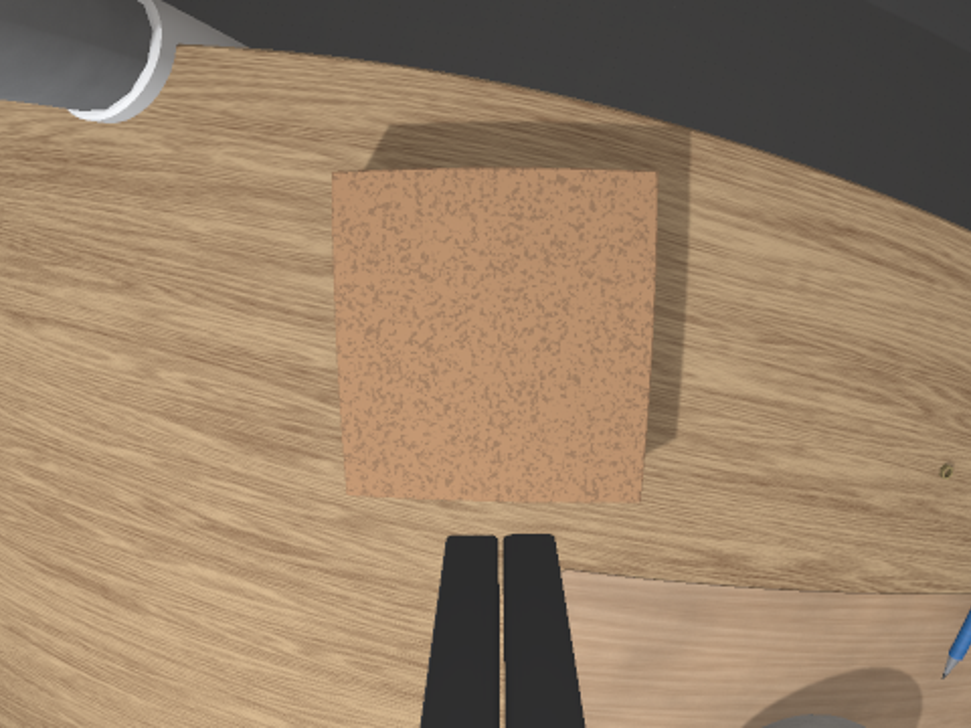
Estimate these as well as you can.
Question: Left or right of the claw is point (259, 617)?
Answer: left

Question: Straight-line distance, gripper fingertips to the box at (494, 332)? [mm]
Answer: 202

Question: how far left right up down to get on point (535, 284)
[mm]
Answer: right by 18, up by 22

Question: Sideways and up-down adjustment to point the claw at point (674, 306)? [mm]
Answer: right by 101, up by 4

Question: Going by the picture from the wrist, should the gripper shift up or shift down to point at point (259, 617)?
Answer: down

